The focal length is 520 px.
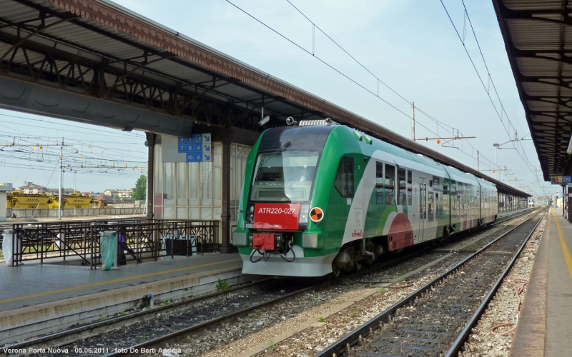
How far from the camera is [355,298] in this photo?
9430 millimetres

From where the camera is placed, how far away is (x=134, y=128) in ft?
41.1

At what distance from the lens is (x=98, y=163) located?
2240 inches

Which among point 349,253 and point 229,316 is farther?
point 349,253

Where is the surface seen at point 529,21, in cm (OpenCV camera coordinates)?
(425, -275, 902)

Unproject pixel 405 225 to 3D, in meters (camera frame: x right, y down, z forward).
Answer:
(3.22, 1.29, 13.99)

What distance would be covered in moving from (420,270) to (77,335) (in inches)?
352

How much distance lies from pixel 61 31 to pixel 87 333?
5009 mm

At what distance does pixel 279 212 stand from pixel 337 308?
7.36 feet

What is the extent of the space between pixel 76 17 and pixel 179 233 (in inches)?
326

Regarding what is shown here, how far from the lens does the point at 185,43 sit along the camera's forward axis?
9.23 m

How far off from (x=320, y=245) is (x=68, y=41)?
5.83m

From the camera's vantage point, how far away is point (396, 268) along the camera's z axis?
13992mm

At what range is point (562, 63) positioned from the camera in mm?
11656

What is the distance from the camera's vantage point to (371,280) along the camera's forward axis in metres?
11.8

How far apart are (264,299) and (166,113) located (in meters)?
5.31

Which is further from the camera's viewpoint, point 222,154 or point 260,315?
point 222,154

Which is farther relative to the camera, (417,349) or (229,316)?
(229,316)

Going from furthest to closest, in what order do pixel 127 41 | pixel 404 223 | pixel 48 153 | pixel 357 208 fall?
pixel 48 153 → pixel 404 223 → pixel 357 208 → pixel 127 41

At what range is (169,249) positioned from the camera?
43.8 ft

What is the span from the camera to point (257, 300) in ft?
31.6

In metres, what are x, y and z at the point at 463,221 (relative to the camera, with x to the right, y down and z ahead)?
(7.77, 1.89, 22.59)

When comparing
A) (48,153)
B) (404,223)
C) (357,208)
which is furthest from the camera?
(48,153)
